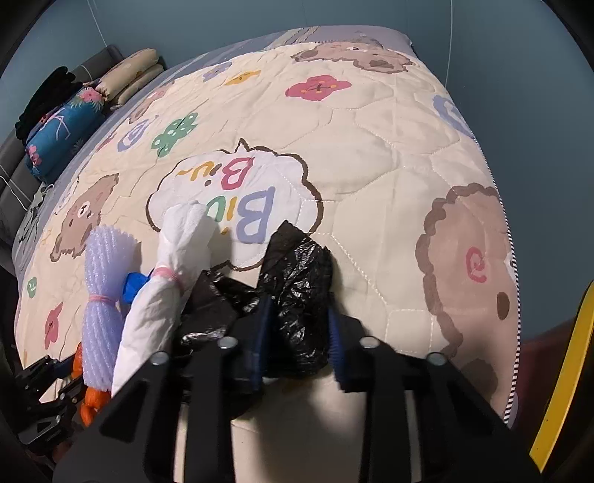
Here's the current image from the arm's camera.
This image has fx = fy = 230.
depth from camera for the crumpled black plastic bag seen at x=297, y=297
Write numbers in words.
Eleven centimetres
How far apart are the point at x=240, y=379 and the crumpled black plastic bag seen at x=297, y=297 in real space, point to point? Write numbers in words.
Five centimetres
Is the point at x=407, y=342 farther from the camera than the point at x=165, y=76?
No
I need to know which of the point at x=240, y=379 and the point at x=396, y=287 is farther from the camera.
The point at x=396, y=287
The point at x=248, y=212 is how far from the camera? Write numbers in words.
Seventeen centimetres
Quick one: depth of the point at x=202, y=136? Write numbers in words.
Twenty-six centimetres
